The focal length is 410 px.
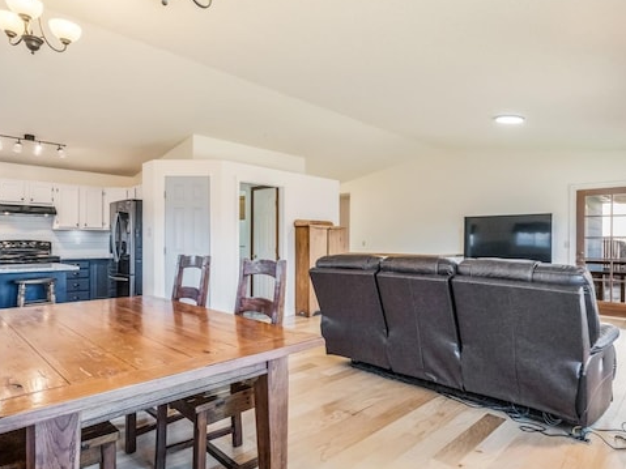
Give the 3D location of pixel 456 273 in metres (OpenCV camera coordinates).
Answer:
(0.97, 0.26, 2.70)

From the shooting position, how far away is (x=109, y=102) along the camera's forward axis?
4.59 metres

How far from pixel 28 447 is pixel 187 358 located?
49cm

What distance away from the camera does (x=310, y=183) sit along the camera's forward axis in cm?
655

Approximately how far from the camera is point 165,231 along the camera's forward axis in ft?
17.8

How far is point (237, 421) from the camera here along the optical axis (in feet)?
7.41

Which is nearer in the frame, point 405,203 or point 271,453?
point 271,453

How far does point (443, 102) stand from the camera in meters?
4.12

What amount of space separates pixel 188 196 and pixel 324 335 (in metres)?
2.84

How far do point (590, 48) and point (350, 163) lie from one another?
221 inches

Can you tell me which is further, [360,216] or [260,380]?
[360,216]

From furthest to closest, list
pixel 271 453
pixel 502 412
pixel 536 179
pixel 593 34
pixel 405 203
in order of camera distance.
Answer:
pixel 405 203 > pixel 536 179 > pixel 502 412 > pixel 593 34 > pixel 271 453

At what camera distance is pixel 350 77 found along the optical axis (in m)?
3.68

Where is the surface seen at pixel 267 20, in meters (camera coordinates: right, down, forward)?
(-0.30, -1.41, 2.69)

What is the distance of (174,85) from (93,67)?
2.54 ft

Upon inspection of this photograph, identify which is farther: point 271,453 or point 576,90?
point 576,90

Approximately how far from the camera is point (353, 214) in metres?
9.27

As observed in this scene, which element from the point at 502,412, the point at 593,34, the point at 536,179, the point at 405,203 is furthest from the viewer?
the point at 405,203

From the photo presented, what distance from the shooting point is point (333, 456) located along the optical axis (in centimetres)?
217

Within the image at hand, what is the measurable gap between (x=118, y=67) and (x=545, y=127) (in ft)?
15.3

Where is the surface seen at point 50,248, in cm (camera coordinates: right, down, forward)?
(-414, 23, 646)

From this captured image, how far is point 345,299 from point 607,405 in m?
1.93

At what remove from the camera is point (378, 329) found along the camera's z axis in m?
3.26
